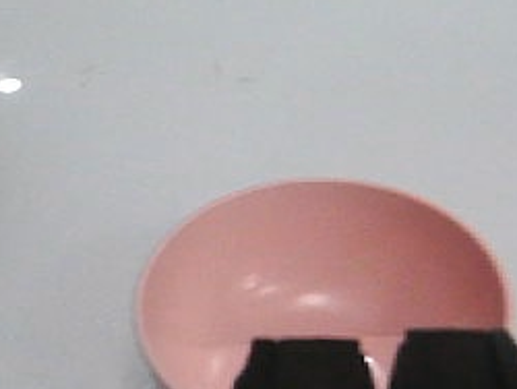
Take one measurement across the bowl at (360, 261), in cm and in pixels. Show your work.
True size ≈ 12.9 cm
Opposite edges: (136, 317), (494, 263)
Apparent size = √((494 − 136)² + (317 − 263)²) = 362 px
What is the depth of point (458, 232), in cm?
38.7
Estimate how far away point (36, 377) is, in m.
0.399
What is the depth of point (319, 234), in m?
0.410
